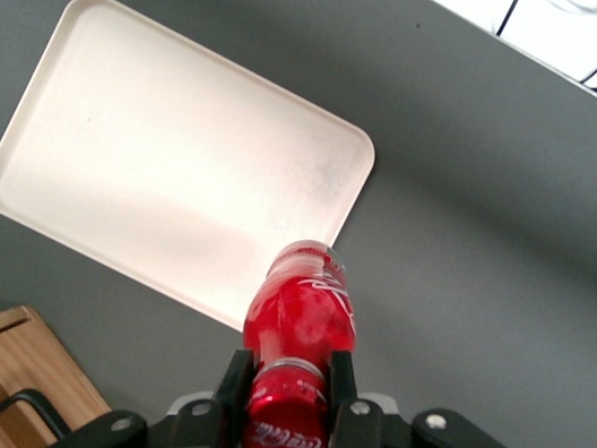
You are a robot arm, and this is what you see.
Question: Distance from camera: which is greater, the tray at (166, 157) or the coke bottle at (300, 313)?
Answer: The tray

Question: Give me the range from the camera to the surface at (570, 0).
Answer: 49.8 cm

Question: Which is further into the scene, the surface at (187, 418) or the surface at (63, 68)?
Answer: The surface at (63, 68)

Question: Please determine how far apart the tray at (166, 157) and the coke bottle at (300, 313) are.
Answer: 38.2 cm

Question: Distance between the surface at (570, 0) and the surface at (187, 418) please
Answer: 60.9 cm

